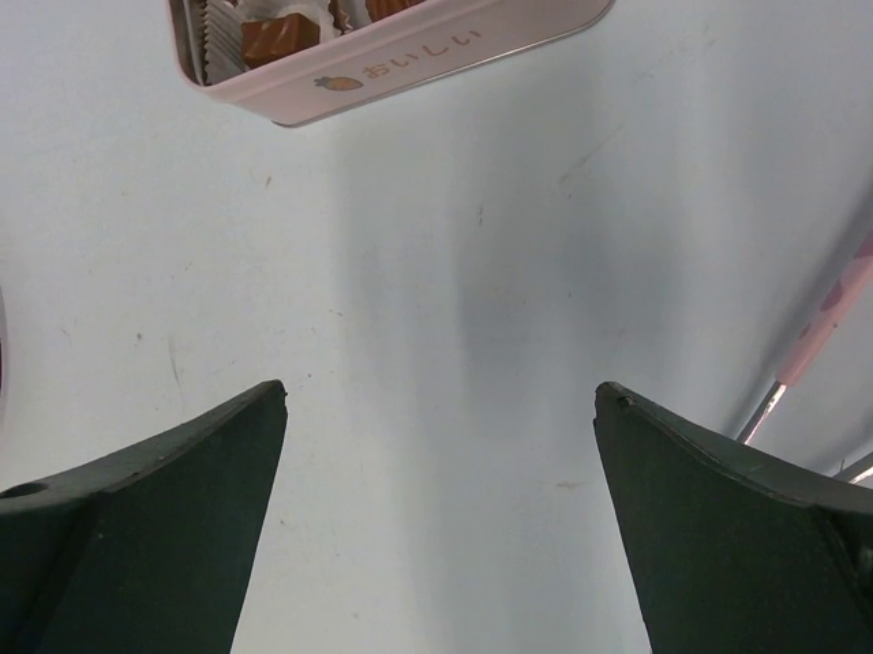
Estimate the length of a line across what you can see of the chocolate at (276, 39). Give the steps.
Real span: about 3.7 cm
Edges: (241, 46), (319, 32)
Span in the image = sqrt((319 - 241)^2 + (46 - 32)^2) = 79 px
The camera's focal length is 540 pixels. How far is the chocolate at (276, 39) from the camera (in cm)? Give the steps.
Distance = focal length * real span / span in the image = 540 * 3.7 / 79 = 25.3 cm
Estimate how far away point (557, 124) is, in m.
0.23
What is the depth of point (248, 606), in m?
0.31
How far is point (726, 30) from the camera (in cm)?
20.0
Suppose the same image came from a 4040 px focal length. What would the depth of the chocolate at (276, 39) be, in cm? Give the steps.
Distance = focal length * real span / span in the image = 4040 * 3.7 / 79 = 189.2 cm
